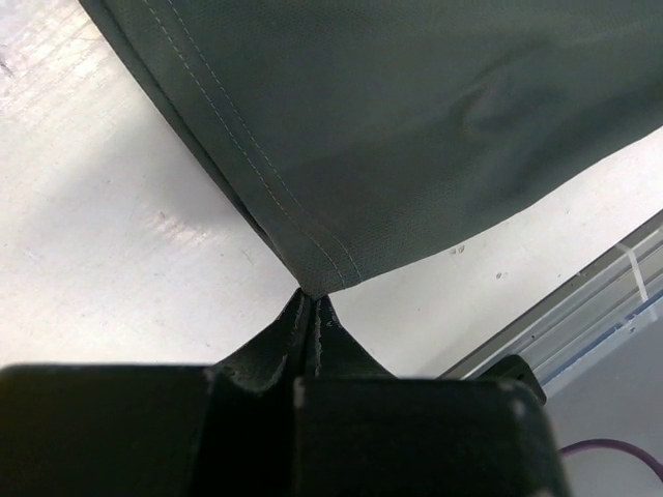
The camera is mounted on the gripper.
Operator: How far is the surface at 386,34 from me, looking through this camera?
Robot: Around 157 mm
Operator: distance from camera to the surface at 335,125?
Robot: Around 168 mm
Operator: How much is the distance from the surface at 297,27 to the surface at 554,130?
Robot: Around 133 mm
